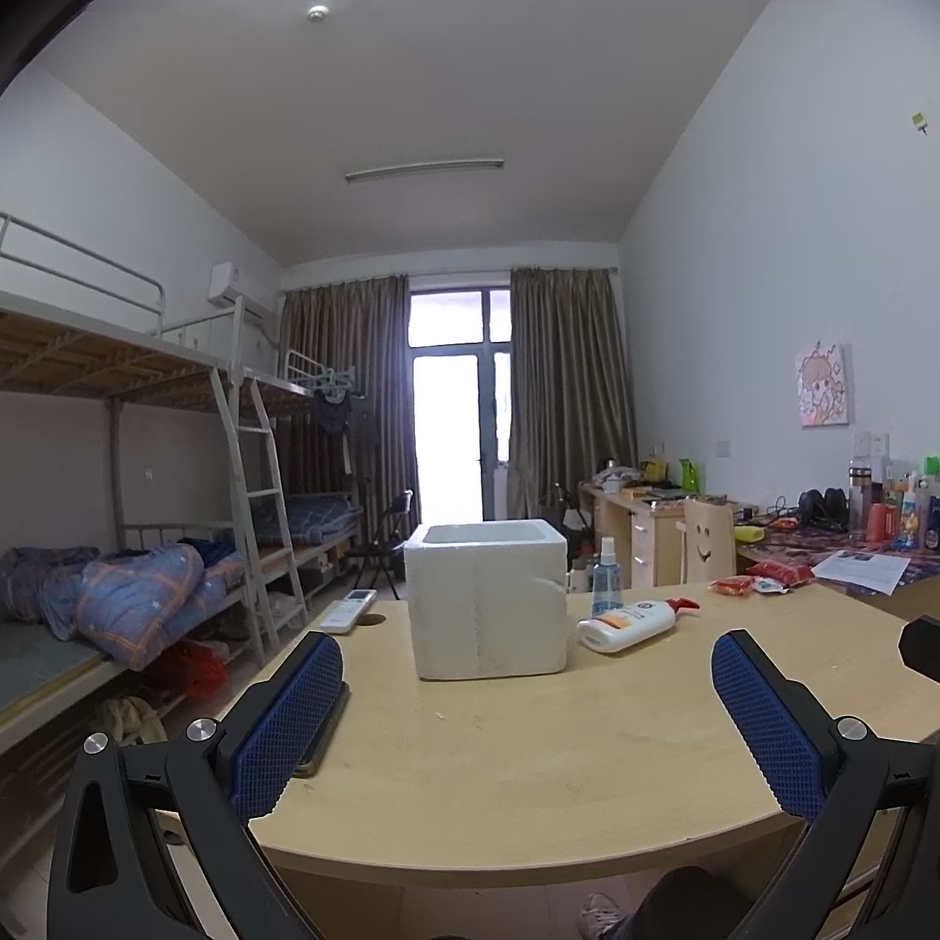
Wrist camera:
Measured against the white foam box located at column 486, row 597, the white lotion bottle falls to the right in the image.
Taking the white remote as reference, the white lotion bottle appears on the right side in the photo.
